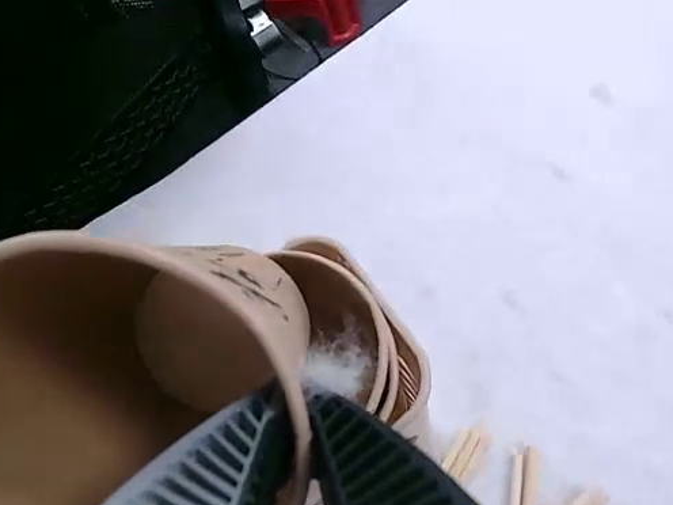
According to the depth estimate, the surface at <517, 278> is 35 centimeters from the camera.
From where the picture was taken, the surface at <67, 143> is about 57 centimeters away.
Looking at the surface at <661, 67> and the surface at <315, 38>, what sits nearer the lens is the surface at <661, 67>.
